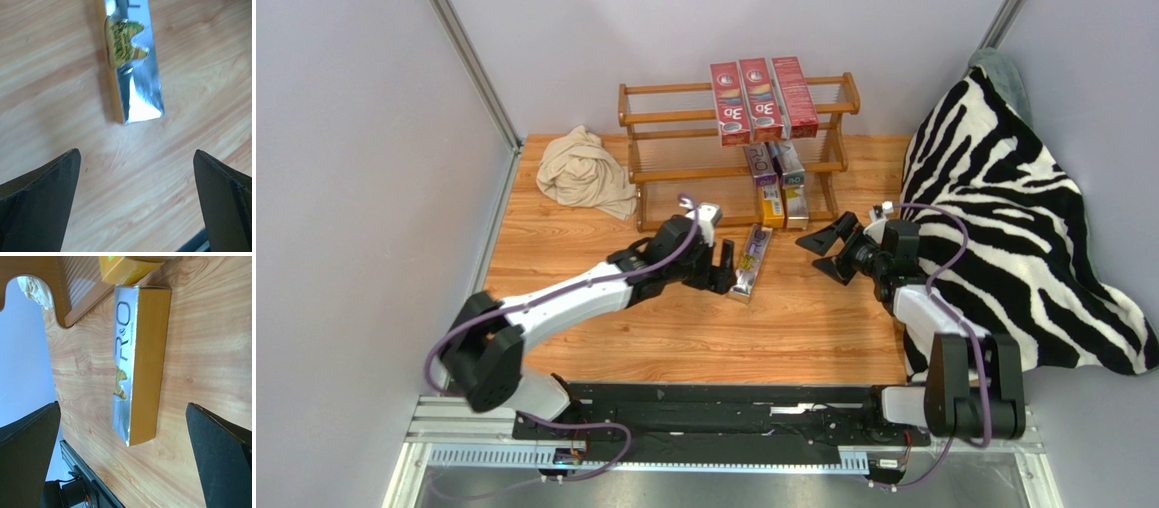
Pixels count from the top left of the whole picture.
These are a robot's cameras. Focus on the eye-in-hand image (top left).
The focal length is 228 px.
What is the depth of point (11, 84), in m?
0.226
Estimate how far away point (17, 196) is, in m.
0.075
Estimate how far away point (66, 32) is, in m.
0.240
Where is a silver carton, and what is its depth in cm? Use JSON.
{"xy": [135, 67], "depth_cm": 22.6}
